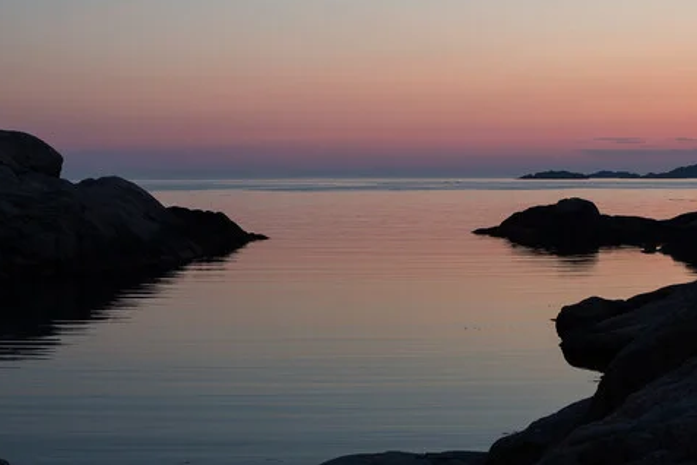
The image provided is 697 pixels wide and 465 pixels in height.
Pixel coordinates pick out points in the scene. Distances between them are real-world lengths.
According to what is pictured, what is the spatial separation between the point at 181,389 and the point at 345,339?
5.28 m

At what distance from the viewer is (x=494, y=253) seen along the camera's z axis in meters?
46.4

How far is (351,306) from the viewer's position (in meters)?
27.7

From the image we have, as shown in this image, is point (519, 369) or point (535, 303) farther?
point (535, 303)

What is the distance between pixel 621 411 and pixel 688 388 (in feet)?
1.90

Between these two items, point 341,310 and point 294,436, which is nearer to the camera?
point 294,436

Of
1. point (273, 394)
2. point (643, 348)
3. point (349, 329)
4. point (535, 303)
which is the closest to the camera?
point (643, 348)

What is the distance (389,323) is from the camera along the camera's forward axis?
80.4 feet

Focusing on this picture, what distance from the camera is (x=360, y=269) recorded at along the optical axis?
37.8 metres

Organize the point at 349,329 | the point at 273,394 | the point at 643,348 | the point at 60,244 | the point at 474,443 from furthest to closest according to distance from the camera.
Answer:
the point at 60,244 → the point at 349,329 → the point at 273,394 → the point at 474,443 → the point at 643,348

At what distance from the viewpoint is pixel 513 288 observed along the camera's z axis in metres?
32.4

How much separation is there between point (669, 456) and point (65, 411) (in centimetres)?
1204

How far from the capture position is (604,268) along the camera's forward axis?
4076 centimetres

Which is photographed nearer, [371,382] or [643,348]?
[643,348]

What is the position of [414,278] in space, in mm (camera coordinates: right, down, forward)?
(1963, 1367, 34783)

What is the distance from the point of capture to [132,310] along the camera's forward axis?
2889cm

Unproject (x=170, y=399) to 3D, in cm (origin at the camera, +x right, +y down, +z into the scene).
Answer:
(-251, 236, 1675)

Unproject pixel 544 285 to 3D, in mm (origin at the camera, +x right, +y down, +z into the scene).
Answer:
(5619, 1531, 33405)

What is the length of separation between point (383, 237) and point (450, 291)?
81.3 ft

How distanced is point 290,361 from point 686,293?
1237cm

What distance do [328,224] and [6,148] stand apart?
73.6ft

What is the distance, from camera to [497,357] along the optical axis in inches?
798

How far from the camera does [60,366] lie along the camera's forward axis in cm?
2023
